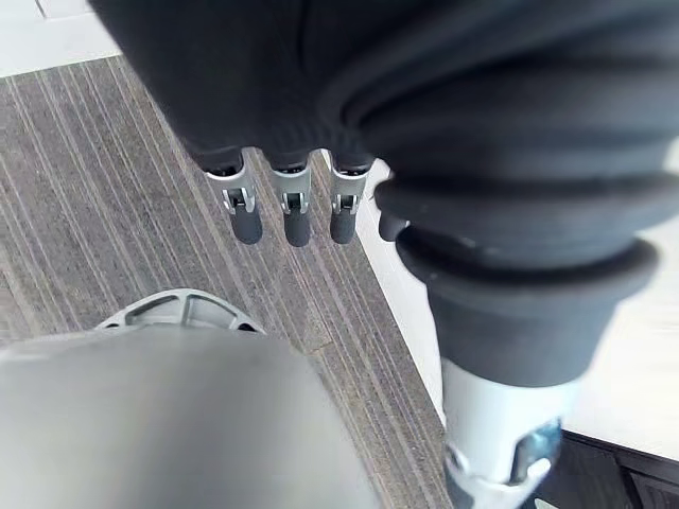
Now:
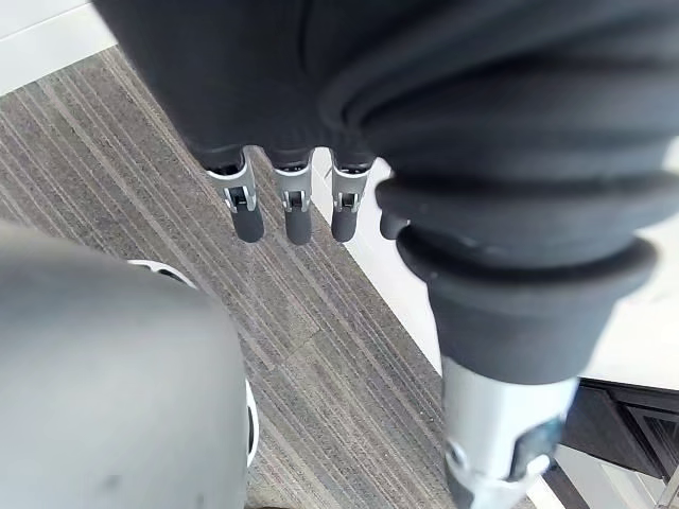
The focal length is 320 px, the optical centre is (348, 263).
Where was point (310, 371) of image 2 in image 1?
[316, 380]
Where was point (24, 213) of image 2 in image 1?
[87, 171]
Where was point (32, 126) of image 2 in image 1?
[115, 95]
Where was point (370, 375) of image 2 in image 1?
[371, 398]
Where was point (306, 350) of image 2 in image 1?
[314, 358]
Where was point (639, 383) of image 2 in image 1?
[649, 448]
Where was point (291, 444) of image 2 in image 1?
hidden
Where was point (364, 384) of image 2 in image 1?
[363, 405]
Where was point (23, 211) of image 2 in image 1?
[87, 168]
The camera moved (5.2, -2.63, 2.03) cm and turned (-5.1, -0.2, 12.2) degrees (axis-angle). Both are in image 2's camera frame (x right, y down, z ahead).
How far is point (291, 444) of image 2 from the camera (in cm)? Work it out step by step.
Match in image 1: hidden, so can't triangulate
Depth ≈ 55.8 cm
